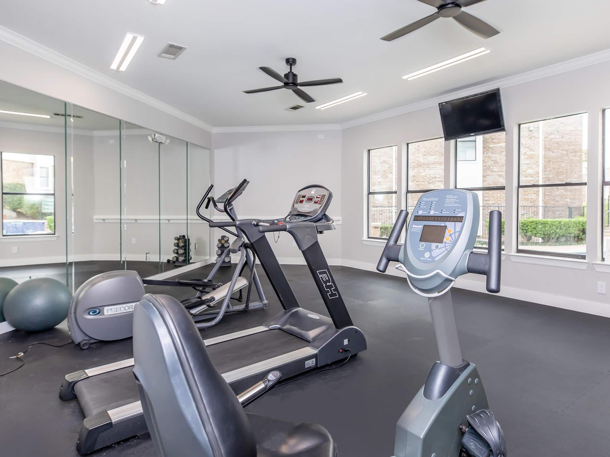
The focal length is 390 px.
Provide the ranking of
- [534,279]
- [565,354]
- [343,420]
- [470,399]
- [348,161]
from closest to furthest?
1. [470,399]
2. [343,420]
3. [565,354]
4. [534,279]
5. [348,161]

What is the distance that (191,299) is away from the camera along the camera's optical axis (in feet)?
13.4

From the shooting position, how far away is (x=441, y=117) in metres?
5.80

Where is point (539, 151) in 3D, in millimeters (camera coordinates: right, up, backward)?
(3022, 994, -5043)

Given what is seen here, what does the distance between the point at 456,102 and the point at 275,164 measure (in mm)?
3757

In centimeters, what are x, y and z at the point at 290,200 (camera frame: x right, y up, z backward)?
(-31, 57, -802)

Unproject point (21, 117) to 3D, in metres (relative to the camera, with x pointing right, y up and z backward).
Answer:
(-2.97, 1.17, -4.04)

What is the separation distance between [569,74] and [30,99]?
6050mm

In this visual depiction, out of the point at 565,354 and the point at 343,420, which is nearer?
the point at 343,420

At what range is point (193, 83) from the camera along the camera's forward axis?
5287mm

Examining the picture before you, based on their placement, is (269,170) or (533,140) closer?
(533,140)

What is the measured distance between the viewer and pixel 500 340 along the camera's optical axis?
11.5ft

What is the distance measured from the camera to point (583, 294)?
4.49m

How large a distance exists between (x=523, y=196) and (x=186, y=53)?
180 inches

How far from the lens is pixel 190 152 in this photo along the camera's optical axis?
7.26 metres

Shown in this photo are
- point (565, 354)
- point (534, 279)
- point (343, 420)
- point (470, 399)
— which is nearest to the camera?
point (470, 399)

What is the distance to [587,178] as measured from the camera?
177 inches

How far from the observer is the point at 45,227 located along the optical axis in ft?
13.9

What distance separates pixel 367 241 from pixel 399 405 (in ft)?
16.9

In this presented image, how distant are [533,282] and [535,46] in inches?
110

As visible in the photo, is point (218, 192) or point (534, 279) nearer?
point (534, 279)

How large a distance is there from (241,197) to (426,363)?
5986mm

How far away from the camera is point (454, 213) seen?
1.37 m
